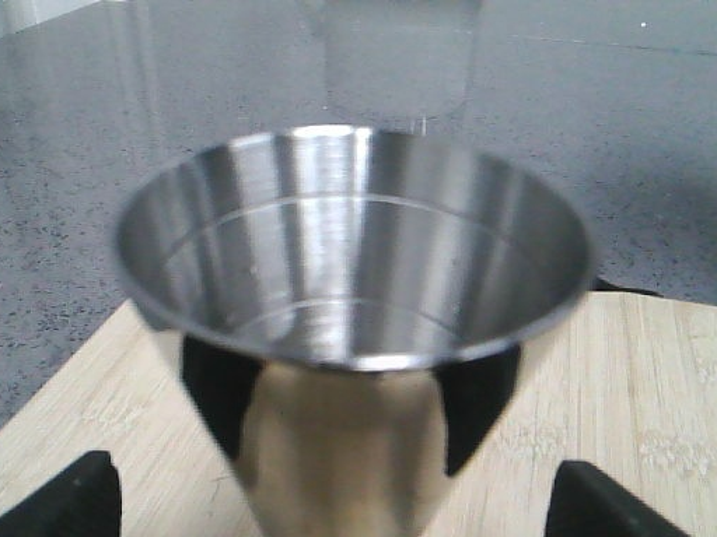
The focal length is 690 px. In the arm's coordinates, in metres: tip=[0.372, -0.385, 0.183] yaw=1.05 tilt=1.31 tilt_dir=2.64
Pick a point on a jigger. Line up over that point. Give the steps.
Jigger: at (349, 290)
Spot straight below the gripper: (337, 503)
Offset right in the picture ≈ 0.002 m
Offset up in the picture ≈ 0.000 m
Picture right, in the arm's axes = (cos(yaw), sin(yaw)) = (cos(1.05), sin(1.05)) = (0.498, 0.867)
Picture up, in the arm's axes = (-sin(yaw), cos(yaw)) = (-0.867, 0.498)
Move = offset right × picture right + offset up × picture up = 0.002 × (0.498, 0.867) + 0.000 × (-0.867, 0.498) = (0.001, 0.002) m
Goal = tip + move = (0.372, -0.385) + (0.001, 0.002) = (0.373, -0.383) m
Length of the move = √(0.001² + 0.002²) = 0.002 m
Already lined up (within 0.02 m)? 0.002 < 0.02, so yes
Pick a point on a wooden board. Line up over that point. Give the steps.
Wooden board: at (657, 390)
Spot straight below the gripper: (337, 503)
Offset right in the picture ≈ 0.101 m
Offset up in the picture ≈ 0.089 m
Picture right, in the arm's axes = (cos(yaw), sin(yaw)) = (cos(1.05), sin(1.05)) = (0.498, 0.867)
Picture up, in the arm's axes = (-sin(yaw), cos(yaw)) = (-0.867, 0.498)
Move = offset right × picture right + offset up × picture up = 0.101 × (0.498, 0.867) + 0.089 × (-0.867, 0.498) = (-0.027, 0.132) m
Goal = tip + move = (0.372, -0.385) + (-0.027, 0.132) = (0.345, -0.253) m
Length of the move = √((-0.027)² + 0.132²) = 0.135 m
Already lined up (within 0.02 m)? 0.135 ≥ 0.02, so no
